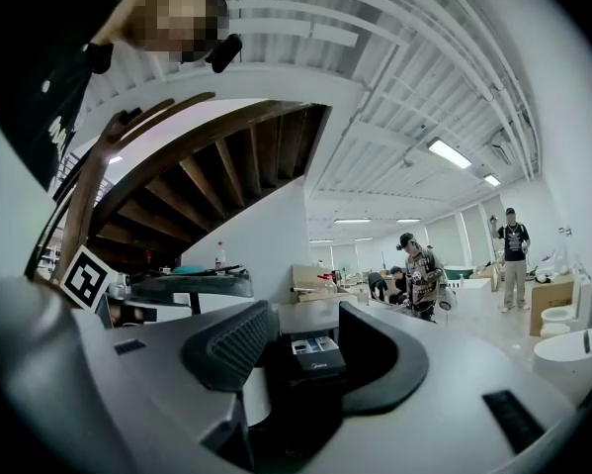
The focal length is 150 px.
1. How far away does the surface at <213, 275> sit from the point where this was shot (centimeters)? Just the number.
73.2
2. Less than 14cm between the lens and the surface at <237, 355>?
yes
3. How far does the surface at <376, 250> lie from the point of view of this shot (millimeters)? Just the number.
4588
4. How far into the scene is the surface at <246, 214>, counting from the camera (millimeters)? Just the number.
1968
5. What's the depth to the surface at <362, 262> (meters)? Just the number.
4.734
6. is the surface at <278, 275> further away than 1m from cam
yes
